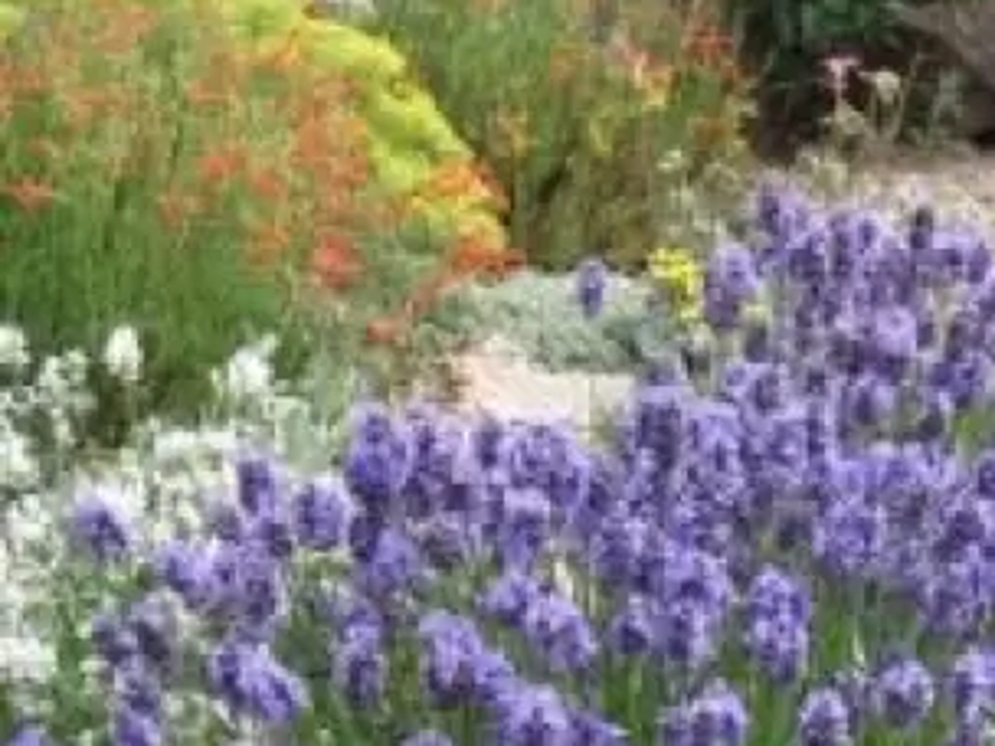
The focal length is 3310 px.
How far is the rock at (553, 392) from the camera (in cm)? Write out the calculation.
Edge pixels: (450, 366), (629, 398)
Real size: about 39.0 cm
Apparent size = sqrt((629 - 450)^2 + (398 - 366)^2) = 182 px
Distance = focal length * real size / apparent size = 3310 * 39.0 / 182 = 709.3 cm
